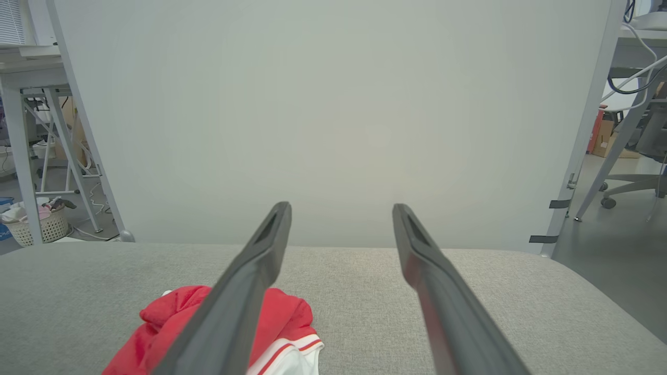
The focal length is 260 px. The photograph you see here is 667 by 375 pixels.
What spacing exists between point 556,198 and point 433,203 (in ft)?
0.89

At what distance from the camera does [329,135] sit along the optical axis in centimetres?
58.4

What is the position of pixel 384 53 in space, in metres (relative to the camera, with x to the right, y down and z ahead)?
(0.106, -0.266, 0.511)

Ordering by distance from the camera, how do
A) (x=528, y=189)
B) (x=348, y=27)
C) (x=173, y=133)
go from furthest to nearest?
(x=173, y=133), (x=528, y=189), (x=348, y=27)

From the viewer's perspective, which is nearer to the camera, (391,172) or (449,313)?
(449,313)

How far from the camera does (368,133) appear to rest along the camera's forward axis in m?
0.57

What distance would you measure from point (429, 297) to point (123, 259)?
1.749ft

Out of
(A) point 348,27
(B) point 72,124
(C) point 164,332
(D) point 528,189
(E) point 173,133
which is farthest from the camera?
(B) point 72,124

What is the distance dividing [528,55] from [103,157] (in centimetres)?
104.6

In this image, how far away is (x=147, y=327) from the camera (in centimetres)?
27.1

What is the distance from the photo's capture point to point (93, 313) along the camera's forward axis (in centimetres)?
30.7

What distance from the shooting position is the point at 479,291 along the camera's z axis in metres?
0.34

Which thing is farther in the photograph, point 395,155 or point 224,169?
point 224,169

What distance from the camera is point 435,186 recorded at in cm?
59.2

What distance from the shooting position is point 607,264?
3.294 ft

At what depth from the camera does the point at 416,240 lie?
0.09 m

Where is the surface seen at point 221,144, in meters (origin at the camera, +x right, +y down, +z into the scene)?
(-0.272, -0.104, 0.629)

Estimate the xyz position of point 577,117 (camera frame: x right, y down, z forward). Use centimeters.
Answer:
(49.6, -14.0, 49.9)

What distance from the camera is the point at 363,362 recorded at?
0.816 ft

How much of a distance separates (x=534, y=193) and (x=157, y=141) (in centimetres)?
92.2

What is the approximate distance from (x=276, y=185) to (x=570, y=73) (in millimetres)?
661

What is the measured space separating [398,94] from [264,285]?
0.53m

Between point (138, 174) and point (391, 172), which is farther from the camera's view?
point (138, 174)
